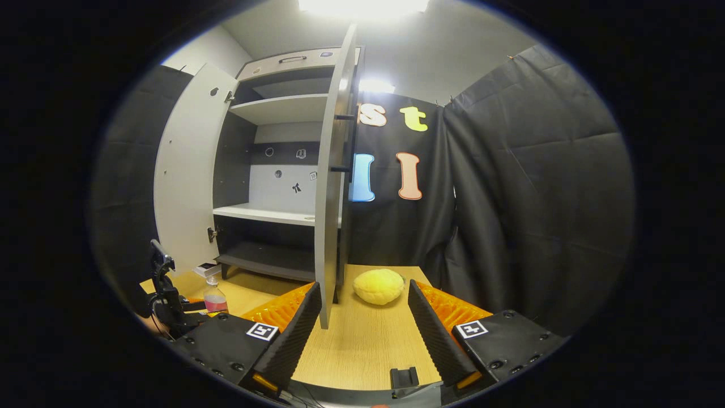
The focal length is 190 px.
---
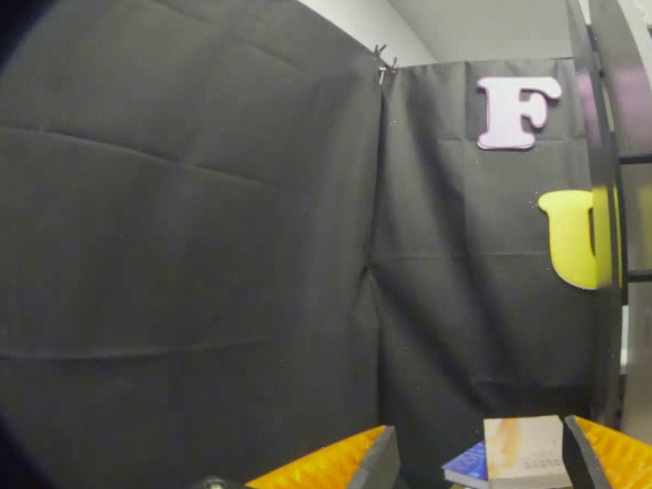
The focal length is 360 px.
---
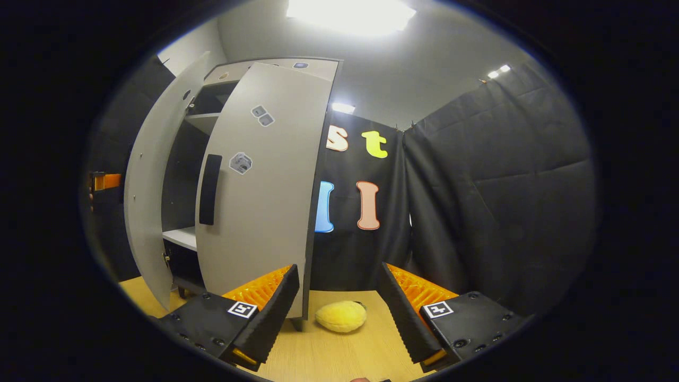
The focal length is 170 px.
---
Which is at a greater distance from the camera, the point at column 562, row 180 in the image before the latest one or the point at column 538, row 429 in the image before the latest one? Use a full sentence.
Of the point at column 562, row 180 in the image before the latest one and the point at column 538, row 429 in the image before the latest one, the more distant from the viewpoint is the point at column 562, row 180 in the image before the latest one.
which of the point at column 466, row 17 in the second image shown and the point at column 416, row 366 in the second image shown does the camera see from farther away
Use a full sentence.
Comparing the point at column 466, row 17 in the second image shown with the point at column 416, row 366 in the second image shown, the object at greater depth is the point at column 466, row 17 in the second image shown.
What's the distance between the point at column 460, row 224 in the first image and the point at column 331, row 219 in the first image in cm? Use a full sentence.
The Euclidean distance from the point at column 460, row 224 in the first image to the point at column 331, row 219 in the first image measures 88.0 centimetres.
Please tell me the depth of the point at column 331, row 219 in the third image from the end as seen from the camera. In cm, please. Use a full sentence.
The distance between the lens and the point at column 331, row 219 in the third image from the end is 33.4 centimetres.
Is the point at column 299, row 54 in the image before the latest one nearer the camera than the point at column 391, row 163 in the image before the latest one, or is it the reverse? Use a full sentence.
Looking at the point at column 299, row 54 in the image before the latest one and the point at column 391, row 163 in the image before the latest one, the camera sits closer to the point at column 299, row 54 in the image before the latest one.
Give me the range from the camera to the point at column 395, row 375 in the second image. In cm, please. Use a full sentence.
Along the camera's viewing axis, the point at column 395, row 375 in the second image is 103.2 centimetres out.
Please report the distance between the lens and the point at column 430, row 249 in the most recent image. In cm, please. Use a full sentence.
The distance between the lens and the point at column 430, row 249 in the most recent image is 77.3 centimetres.
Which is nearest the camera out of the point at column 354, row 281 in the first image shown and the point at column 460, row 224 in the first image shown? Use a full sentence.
Between the point at column 354, row 281 in the first image shown and the point at column 460, row 224 in the first image shown, the one closer to the camera is the point at column 354, row 281 in the first image shown.
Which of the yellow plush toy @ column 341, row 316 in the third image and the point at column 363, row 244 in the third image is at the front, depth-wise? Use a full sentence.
Looking at the yellow plush toy @ column 341, row 316 in the third image and the point at column 363, row 244 in the third image, the camera sits closer to the yellow plush toy @ column 341, row 316 in the third image.
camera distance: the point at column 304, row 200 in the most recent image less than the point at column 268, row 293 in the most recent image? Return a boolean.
False
